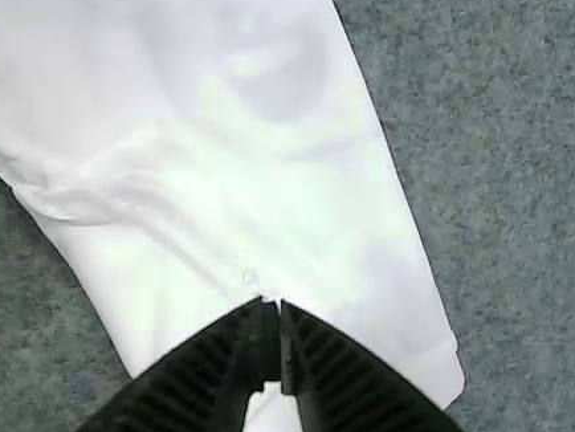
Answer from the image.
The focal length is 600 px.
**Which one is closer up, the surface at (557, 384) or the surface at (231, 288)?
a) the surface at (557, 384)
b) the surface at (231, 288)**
b

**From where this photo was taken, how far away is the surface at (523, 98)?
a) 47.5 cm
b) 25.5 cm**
b

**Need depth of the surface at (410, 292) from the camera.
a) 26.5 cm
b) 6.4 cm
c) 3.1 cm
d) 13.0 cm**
a

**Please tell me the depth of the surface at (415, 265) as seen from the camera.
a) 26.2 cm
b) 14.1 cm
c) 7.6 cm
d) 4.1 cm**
a

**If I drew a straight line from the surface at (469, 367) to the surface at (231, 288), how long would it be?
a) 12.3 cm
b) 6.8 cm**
a

